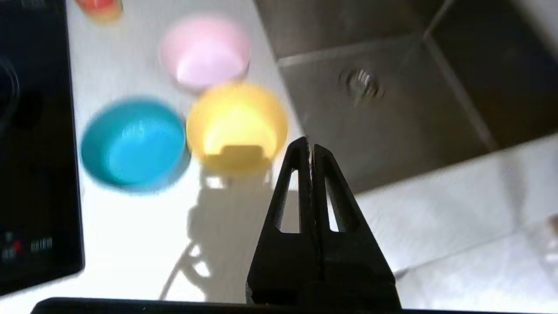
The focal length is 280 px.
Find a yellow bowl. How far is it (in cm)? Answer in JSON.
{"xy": [237, 122], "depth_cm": 38.9}
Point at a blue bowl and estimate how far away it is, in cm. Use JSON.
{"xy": [134, 151], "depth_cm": 36.6}
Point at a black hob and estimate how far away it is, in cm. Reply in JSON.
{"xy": [41, 242], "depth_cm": 32.0}
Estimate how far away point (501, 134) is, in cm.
63.5
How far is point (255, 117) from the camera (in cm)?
38.9
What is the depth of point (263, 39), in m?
0.458
